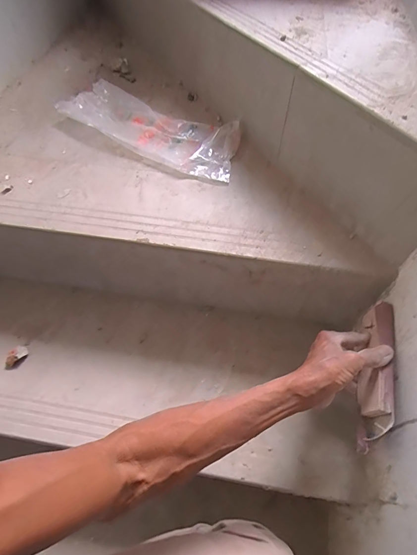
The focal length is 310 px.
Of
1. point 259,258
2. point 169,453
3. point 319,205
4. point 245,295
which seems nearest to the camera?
point 169,453

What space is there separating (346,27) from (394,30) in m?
0.076

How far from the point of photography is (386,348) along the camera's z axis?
1.342ft

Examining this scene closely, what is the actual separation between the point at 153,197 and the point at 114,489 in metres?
0.416

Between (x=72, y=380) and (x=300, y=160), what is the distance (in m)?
0.541

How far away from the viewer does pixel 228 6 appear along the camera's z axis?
570mm

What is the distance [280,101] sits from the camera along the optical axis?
0.502 m

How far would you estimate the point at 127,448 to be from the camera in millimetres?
313

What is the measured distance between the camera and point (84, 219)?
0.509 m

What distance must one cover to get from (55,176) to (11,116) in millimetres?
272

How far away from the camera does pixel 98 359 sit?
0.567m

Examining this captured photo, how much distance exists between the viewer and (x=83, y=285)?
62.9cm

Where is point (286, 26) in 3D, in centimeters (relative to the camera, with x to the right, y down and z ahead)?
(12.9, -41.6, 52.2)

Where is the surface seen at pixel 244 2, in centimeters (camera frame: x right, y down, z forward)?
(6.6, -50.7, 57.9)

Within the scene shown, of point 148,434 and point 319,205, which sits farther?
point 319,205

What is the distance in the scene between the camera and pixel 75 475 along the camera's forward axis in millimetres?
244

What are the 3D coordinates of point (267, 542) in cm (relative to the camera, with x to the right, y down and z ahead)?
(7.7, 34.4, 40.7)

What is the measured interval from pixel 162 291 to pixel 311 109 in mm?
389

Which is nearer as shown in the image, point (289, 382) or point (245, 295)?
point (289, 382)

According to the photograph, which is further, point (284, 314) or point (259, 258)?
point (284, 314)

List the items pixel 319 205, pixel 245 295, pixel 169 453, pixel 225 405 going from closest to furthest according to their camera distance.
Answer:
1. pixel 169 453
2. pixel 225 405
3. pixel 319 205
4. pixel 245 295

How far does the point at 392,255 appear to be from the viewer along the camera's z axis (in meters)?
0.445

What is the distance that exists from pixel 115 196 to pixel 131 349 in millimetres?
274
